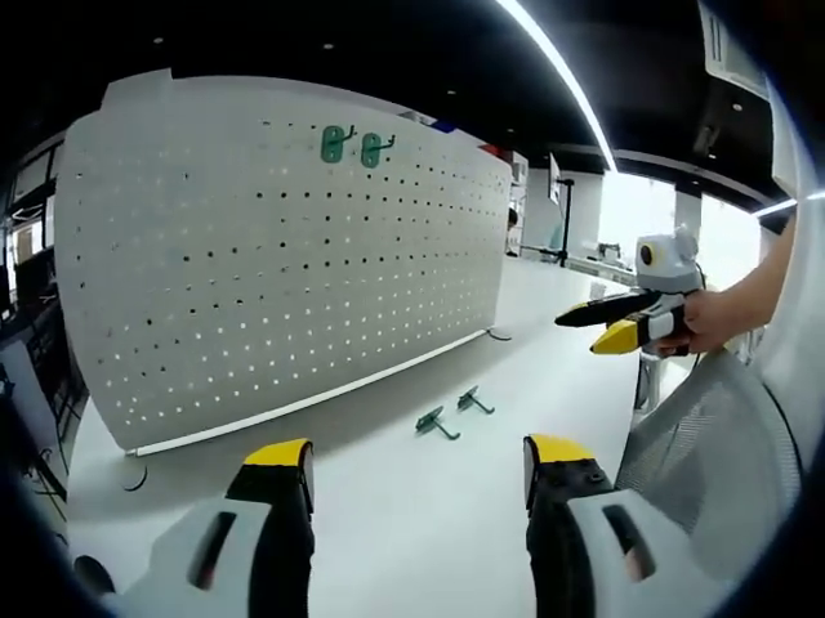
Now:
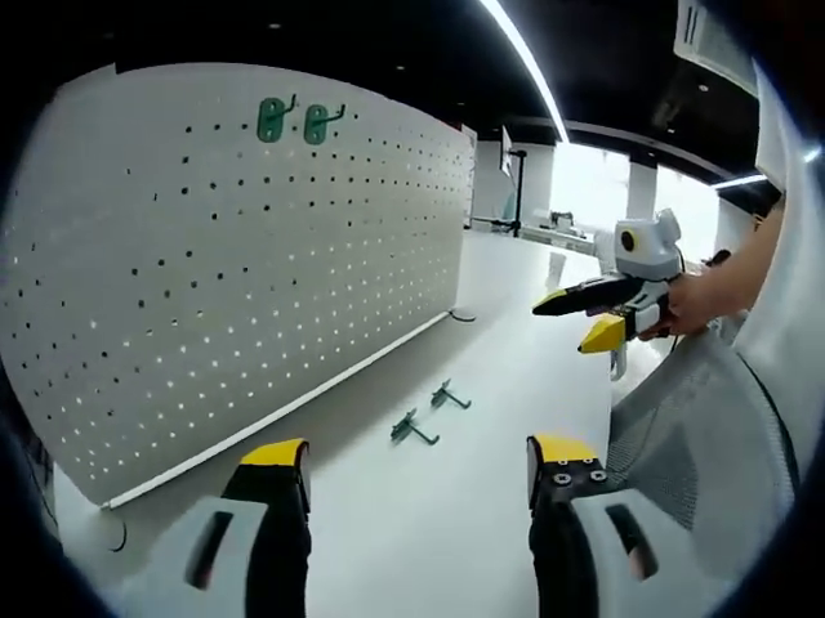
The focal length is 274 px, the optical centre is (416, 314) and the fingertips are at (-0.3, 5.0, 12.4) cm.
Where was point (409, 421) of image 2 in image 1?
[434, 418]
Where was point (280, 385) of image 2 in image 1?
[306, 378]
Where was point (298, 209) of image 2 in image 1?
[353, 222]
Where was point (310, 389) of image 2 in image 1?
[339, 385]
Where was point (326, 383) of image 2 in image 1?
[357, 381]
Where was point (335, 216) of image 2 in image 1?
[386, 232]
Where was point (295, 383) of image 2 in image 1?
[322, 377]
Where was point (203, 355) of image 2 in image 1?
[237, 339]
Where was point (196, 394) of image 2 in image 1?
[226, 372]
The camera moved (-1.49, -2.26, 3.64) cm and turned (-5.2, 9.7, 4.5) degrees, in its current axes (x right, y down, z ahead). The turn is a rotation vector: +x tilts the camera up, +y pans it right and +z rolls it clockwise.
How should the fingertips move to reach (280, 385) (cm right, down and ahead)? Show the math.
Same point in image 1: (306, 378)
Lens distortion: too large to triangulate
Depth by eye ≈ 27.4 cm
Right of the camera ≈ -15.3 cm
Down from the camera ≈ 8.0 cm
Offset = (right, down, depth) - fingertips = (-15.3, 8.0, 27.4) - (-0.3, 5.0, 12.4) = (-15.0, 3.0, 15.0) cm
Would closing now pinch that exact spot? no
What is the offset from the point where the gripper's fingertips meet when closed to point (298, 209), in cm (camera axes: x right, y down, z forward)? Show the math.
Same point in image 1: (353, 222)
Lens distortion: too large to triangulate
Depth by eye ≈ 23.3 cm
Right of the camera ≈ -11.4 cm
Down from the camera ≈ -10.2 cm
Offset = (right, down, depth) - fingertips = (-11.4, -10.2, 23.3) - (-0.3, 5.0, 12.4) = (-11.1, -15.2, 10.9) cm
Would closing now pinch that exact spot? no
